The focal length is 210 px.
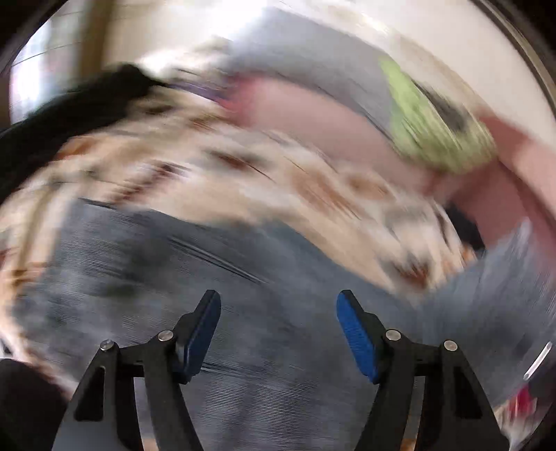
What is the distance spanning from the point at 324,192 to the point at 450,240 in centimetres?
40.4

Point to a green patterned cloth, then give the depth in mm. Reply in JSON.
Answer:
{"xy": [434, 132], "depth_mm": 425}

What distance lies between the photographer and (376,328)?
0.253 ft

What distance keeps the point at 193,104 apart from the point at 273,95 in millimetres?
244

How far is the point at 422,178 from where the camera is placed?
23.76 inches

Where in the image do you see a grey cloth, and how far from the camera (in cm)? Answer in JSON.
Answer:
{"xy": [306, 58], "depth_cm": 44.9}

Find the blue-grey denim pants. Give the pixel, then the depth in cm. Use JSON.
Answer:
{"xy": [138, 277], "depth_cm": 14.6}

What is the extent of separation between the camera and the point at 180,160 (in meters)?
0.338

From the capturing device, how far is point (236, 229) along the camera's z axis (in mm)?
244

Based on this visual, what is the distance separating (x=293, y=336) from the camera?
0.181 m

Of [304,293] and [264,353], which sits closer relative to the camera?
[264,353]

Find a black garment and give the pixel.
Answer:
(70, 103)

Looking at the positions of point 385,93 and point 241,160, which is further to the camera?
point 385,93

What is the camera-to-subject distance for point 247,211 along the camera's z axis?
29.0cm

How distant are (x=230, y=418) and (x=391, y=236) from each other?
37.9 cm

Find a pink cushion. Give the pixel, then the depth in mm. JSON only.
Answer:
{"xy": [312, 115], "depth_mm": 553}

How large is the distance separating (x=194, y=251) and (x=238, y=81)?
2.031 feet

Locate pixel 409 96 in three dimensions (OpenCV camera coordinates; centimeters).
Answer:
(38.5, -41.6, 43.2)

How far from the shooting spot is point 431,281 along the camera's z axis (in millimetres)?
301

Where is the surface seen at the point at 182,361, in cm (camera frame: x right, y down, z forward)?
(-3.7, 4.7, 6.7)

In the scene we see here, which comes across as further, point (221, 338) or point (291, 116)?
point (291, 116)

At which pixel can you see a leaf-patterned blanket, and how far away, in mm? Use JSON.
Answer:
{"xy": [278, 173], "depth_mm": 395}

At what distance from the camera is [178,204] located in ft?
0.862
